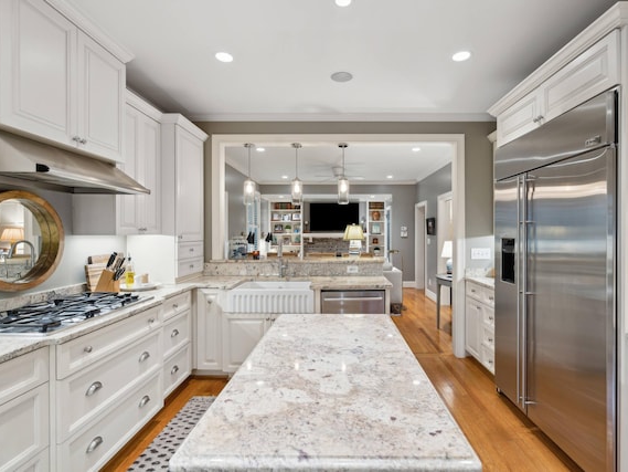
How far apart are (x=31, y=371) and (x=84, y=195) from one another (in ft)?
4.59

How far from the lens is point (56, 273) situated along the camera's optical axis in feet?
7.71

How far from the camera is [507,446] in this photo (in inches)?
81.9

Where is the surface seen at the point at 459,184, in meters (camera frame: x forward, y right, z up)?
(3.56, 1.57, 0.56)

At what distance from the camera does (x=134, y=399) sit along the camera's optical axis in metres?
2.16

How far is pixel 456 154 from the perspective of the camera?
356 centimetres

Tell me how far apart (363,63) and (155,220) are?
214 centimetres

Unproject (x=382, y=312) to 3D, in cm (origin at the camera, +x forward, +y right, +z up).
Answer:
(310, 64, -70)

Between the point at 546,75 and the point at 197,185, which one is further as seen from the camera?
the point at 197,185

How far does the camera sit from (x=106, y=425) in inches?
75.0

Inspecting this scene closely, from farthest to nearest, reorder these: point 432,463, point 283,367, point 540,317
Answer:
1. point 540,317
2. point 283,367
3. point 432,463

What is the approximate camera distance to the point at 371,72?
8.73 feet

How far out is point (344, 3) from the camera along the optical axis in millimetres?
1873

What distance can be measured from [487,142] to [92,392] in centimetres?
391

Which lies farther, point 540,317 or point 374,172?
point 374,172

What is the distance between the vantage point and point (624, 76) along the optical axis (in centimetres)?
154

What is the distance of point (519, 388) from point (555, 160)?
1549mm

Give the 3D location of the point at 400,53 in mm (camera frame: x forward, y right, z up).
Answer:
(2377, 615, 1293)

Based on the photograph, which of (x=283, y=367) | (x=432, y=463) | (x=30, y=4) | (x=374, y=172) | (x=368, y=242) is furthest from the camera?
(x=368, y=242)

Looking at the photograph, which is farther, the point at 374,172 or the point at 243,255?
the point at 374,172

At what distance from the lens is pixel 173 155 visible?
311 cm

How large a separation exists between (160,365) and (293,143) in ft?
7.95

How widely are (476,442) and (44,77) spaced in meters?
3.24
